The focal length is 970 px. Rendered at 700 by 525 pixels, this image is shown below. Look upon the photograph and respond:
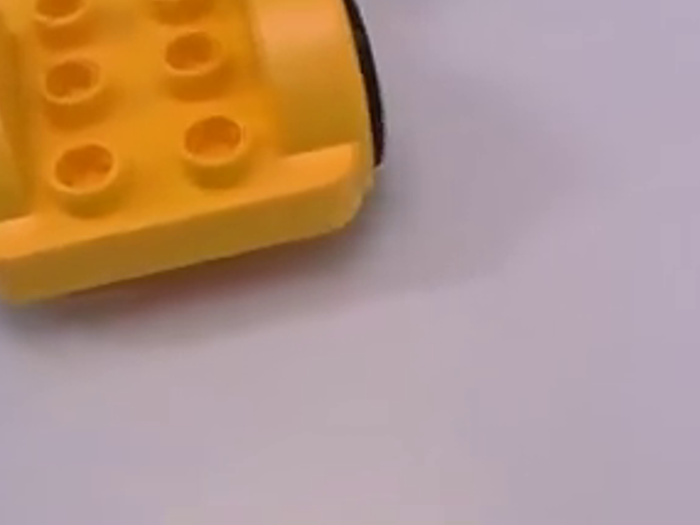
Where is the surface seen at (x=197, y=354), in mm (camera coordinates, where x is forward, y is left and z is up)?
(129, 21, -13)

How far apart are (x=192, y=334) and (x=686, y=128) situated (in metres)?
0.08

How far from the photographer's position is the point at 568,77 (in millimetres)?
158

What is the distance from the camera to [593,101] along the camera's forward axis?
0.15 m

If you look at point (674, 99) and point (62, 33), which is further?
point (674, 99)

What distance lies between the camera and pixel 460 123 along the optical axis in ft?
0.50

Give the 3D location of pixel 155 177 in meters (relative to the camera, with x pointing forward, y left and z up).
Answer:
(0.123, 0.025, 0.011)

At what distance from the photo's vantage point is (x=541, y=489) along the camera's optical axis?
11.6cm

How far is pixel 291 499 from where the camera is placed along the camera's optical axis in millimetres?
116

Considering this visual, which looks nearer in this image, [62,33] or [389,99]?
[62,33]

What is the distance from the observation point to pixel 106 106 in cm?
12.8

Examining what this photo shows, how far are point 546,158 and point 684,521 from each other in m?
0.06

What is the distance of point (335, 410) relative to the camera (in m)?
0.12

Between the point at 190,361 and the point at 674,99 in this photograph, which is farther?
the point at 674,99

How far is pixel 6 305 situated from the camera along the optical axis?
0.14 metres

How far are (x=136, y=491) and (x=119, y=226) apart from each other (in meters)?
0.03

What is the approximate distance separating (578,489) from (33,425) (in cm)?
7.0

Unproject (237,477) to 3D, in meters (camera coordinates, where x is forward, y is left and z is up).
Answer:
(0.118, 0.014, -0.027)

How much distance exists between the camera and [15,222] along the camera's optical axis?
12.0 cm

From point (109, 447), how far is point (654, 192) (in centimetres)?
8.5

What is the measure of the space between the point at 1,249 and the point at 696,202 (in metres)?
0.10
